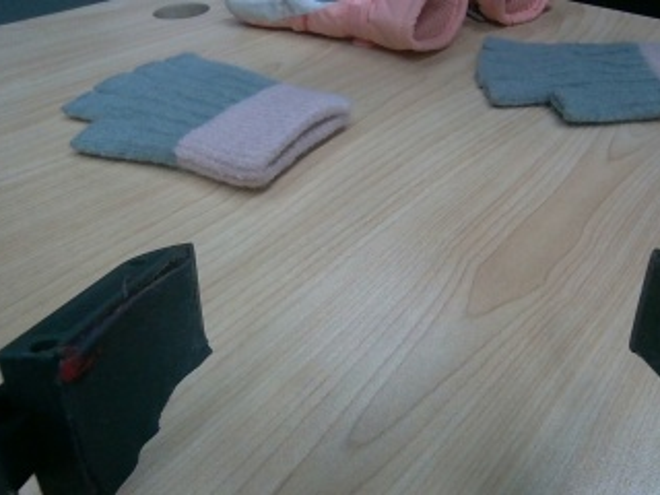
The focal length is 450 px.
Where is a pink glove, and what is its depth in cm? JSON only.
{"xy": [403, 25], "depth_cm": 29.5}
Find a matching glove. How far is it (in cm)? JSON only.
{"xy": [190, 114], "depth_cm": 24.1}
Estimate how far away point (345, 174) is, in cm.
21.6
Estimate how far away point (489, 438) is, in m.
0.123
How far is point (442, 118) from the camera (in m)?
0.255
